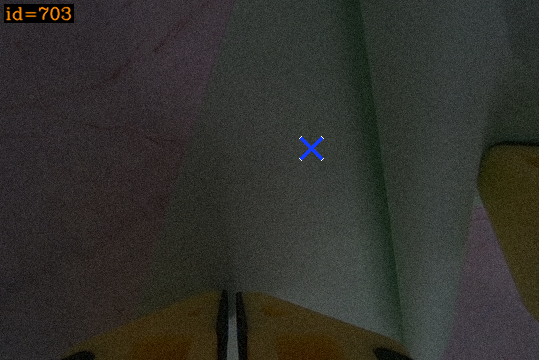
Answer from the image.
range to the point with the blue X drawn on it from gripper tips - 4.4 cm
